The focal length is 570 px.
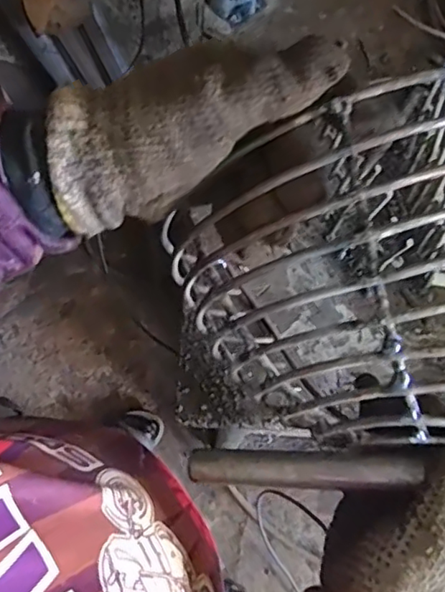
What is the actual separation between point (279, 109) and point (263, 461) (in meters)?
0.231

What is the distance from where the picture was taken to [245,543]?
1227 millimetres

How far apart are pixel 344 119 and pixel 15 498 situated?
9.28 inches

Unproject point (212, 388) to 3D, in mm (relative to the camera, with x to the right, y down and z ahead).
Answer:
(-8, 70, 442)

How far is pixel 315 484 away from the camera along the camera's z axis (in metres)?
0.361

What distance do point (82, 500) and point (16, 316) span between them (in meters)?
1.181

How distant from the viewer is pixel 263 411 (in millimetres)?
444

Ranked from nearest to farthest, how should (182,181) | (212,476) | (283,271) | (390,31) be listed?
(182,181) → (212,476) → (283,271) → (390,31)

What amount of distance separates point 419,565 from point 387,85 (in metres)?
0.235

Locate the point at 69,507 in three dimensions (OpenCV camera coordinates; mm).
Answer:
(-78, 107, 296)

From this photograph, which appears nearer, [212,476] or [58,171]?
[58,171]

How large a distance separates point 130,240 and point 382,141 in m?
1.236

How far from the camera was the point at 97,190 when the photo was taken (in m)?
0.272

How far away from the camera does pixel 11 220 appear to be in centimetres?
27.7

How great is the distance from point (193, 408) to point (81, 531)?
0.157 meters

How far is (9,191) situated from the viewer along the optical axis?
269 millimetres

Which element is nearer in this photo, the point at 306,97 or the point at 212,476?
the point at 306,97

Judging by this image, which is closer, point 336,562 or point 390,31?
point 336,562

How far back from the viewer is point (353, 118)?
26.8cm

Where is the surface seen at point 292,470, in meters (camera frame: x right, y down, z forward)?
(0.044, 0.109, 0.369)

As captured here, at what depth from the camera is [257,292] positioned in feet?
1.569

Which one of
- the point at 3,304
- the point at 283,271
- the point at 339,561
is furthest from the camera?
the point at 3,304

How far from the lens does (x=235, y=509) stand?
1258 millimetres
